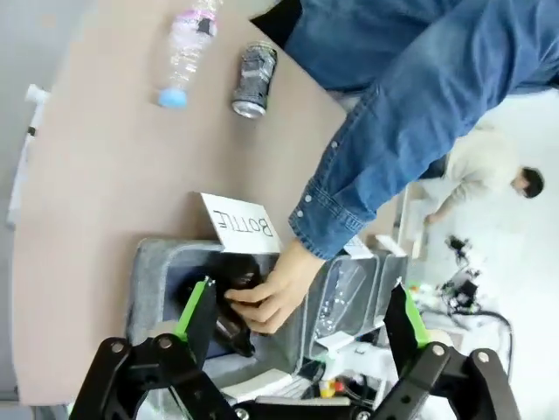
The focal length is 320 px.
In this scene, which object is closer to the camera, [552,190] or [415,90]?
[415,90]

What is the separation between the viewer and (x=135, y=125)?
13.69 inches

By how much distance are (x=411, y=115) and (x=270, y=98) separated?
0.926 feet

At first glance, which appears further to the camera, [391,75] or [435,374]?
[391,75]

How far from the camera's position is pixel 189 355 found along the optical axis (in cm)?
9.2

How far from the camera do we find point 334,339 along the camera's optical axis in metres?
0.704

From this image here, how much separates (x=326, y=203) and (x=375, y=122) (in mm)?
113

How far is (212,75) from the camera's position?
0.430 metres

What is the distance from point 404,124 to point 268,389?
42.6 cm

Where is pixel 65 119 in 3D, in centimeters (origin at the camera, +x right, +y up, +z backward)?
(-23.1, 10.2, -27.5)

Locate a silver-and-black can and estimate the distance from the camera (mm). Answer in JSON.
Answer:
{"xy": [254, 80], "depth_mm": 445}

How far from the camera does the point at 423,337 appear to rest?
0.102 m

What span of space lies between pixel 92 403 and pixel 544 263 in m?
3.882

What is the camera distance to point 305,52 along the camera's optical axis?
25.54 inches

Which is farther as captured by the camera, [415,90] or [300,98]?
[300,98]

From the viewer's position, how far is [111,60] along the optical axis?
304mm

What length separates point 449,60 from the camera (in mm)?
307

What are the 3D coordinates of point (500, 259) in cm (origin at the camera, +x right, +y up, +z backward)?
(242.8, -49.3, -287.5)
